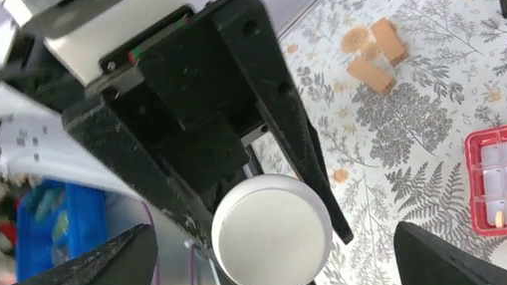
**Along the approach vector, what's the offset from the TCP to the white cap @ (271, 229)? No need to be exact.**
1 centimeter.

